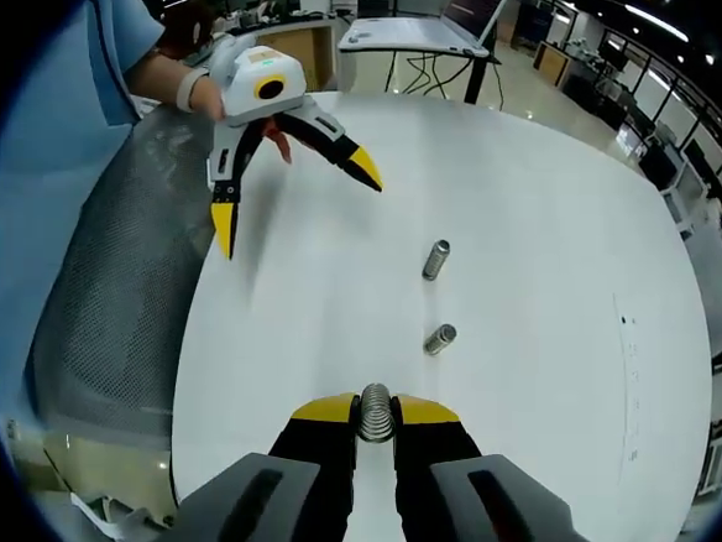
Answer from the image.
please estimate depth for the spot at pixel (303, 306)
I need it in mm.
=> 255
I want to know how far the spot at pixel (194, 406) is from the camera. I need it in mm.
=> 205
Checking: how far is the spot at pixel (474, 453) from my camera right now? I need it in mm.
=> 59
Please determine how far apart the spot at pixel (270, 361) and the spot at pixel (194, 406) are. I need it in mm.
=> 104
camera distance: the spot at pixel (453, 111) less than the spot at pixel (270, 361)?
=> No
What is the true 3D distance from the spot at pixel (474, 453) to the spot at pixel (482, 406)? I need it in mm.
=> 183
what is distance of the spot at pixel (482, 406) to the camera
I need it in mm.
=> 205
